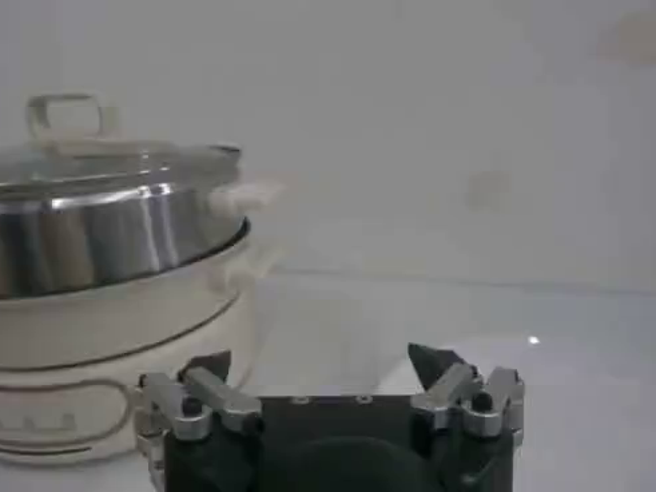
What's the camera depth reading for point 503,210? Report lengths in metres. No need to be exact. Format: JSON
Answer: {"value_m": 0.61}
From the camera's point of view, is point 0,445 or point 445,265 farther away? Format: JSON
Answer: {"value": "point 445,265"}
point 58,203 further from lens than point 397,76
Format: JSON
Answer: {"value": false}
